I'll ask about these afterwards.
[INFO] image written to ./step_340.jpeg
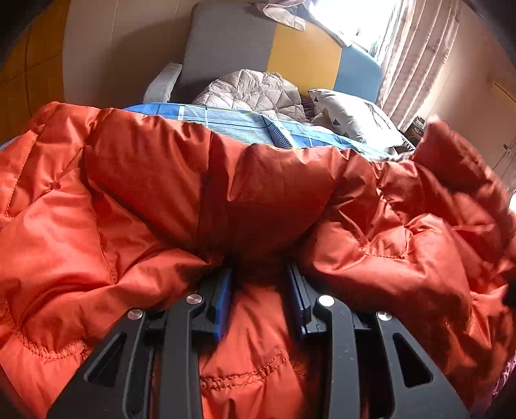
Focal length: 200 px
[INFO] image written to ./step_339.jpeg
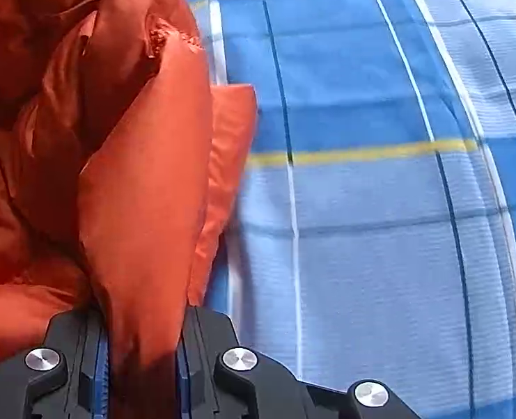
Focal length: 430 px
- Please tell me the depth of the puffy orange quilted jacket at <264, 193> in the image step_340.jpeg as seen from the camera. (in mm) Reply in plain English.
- Estimated at 88 millimeters.
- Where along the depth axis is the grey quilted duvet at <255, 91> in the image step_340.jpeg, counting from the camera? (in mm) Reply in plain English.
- Its depth is about 618 millimeters.
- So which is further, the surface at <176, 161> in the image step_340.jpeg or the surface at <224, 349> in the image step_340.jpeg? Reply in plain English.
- The surface at <176, 161> in the image step_340.jpeg lies farther out.
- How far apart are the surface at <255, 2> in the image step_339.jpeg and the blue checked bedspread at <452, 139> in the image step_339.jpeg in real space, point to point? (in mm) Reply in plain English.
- About 186 millimeters, straight-line.
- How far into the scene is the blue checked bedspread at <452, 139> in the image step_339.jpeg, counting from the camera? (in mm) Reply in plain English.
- 257 millimeters, roughly.
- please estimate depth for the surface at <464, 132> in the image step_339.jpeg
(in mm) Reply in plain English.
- 258 millimeters from the camera.
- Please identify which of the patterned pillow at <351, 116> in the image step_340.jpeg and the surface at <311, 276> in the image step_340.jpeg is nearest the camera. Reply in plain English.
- Should be the surface at <311, 276> in the image step_340.jpeg.
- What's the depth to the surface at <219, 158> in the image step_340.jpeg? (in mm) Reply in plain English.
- Maybe 88 millimeters.
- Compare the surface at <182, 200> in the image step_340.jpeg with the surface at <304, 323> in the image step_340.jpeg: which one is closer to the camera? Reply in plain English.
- Closer: the surface at <304, 323> in the image step_340.jpeg
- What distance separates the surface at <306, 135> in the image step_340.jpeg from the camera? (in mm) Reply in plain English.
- Approximately 318 millimeters.
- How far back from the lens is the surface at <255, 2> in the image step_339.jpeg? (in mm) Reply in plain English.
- It's 320 millimeters away.
